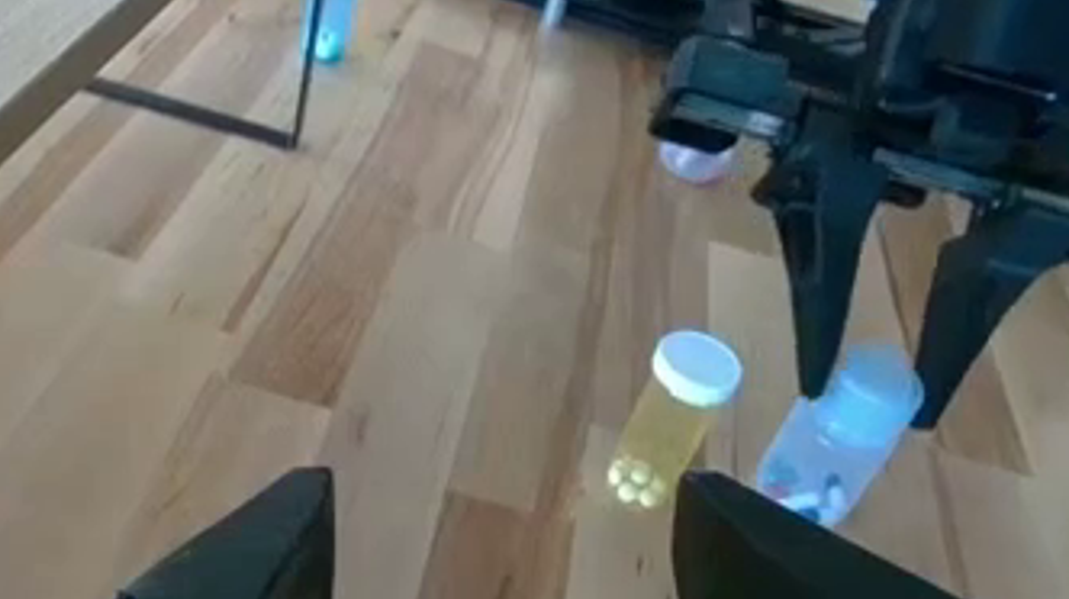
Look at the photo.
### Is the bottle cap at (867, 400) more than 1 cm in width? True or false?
True.

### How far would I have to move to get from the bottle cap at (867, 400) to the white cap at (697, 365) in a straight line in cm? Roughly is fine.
5

